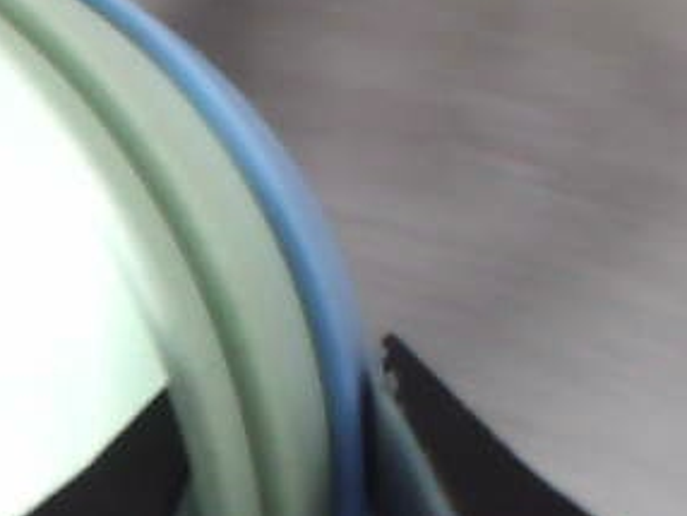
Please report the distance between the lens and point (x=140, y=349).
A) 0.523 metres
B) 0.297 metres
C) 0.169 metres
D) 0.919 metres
C
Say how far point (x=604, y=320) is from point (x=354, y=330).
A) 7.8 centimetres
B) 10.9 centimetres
B
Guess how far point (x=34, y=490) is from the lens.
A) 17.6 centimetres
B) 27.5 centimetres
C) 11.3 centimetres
A
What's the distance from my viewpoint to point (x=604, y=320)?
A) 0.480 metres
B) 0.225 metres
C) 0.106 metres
B
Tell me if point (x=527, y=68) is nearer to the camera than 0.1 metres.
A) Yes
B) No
B
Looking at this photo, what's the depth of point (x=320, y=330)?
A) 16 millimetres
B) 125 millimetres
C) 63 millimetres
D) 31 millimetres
B
